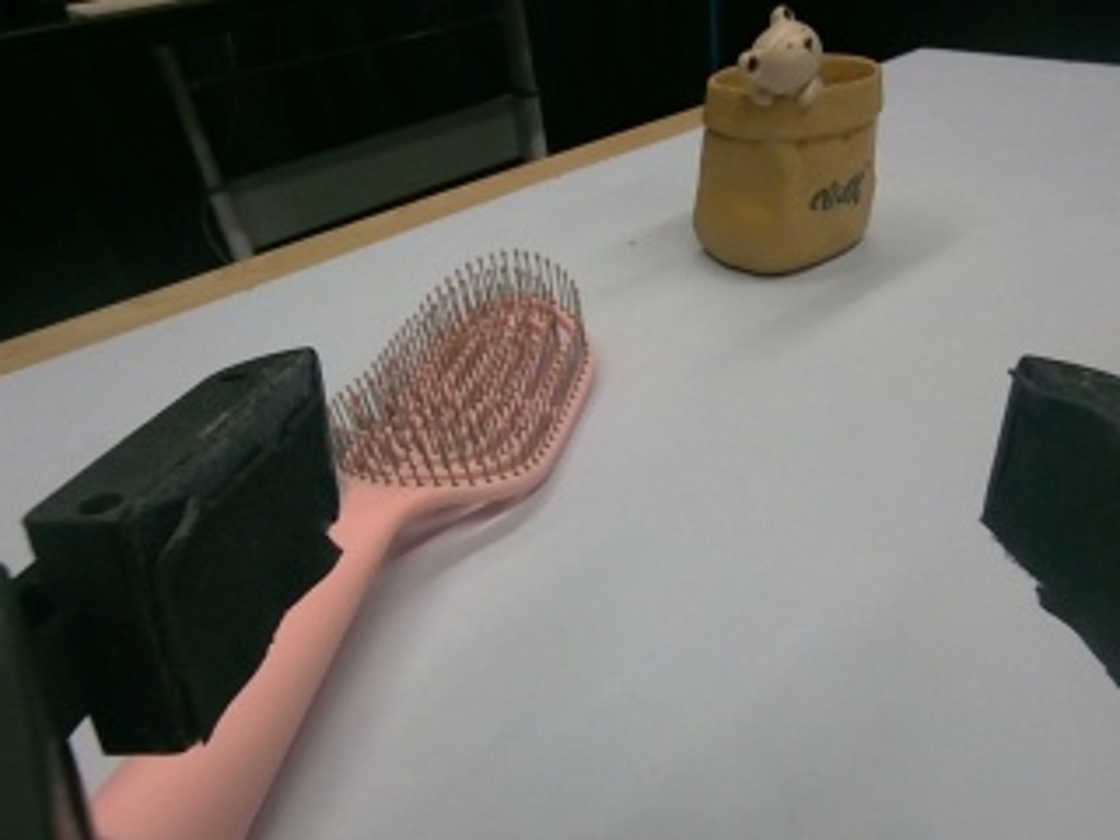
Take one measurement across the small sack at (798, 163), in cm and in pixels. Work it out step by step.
Actual span ~ 7.6 cm
Opposite edges: (702, 156), (873, 170)
Span in the image = sqrt((873 - 702)**2 + (170 - 156)**2) = 172 px
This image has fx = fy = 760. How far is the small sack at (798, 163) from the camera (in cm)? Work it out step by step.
Distance from the camera = focal length * actual span / span in the image = 760 * 7.6 / 172 = 33.6 cm
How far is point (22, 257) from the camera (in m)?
1.349
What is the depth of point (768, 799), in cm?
15.4
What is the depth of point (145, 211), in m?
1.429
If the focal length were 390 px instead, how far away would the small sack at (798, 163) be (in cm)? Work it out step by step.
Distance from the camera = focal length * actual span / span in the image = 390 * 7.6 / 172 = 17.2 cm
